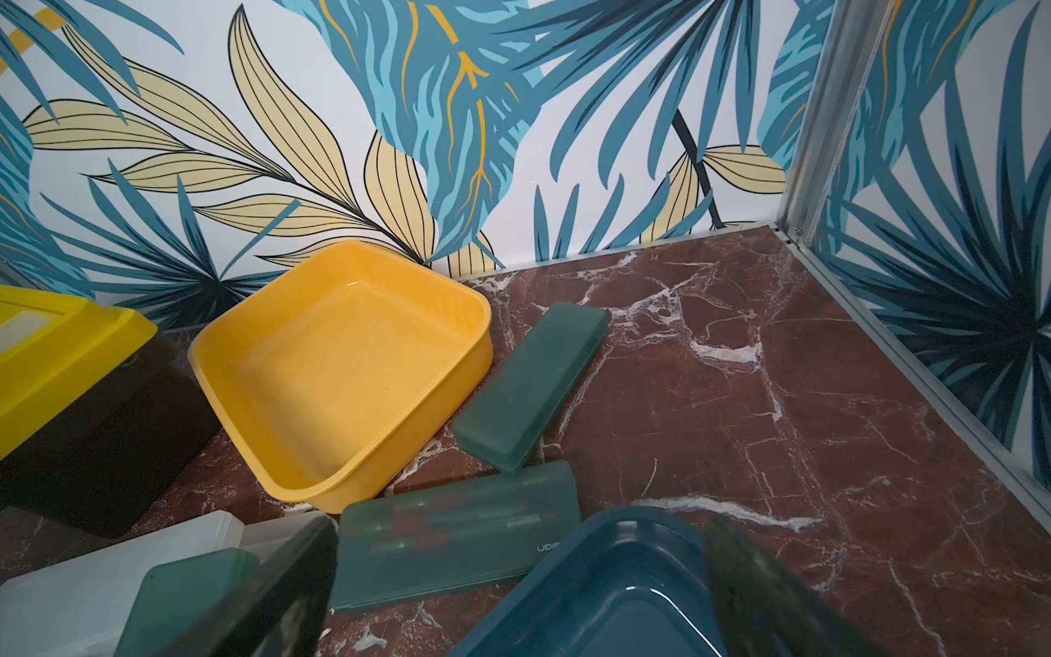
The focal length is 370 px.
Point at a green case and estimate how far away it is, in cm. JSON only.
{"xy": [505, 418], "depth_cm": 31.6}
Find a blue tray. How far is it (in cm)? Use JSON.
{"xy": [614, 598], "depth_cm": 25.2}
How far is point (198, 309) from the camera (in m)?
0.646
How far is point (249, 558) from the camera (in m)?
0.268
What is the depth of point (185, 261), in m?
0.587
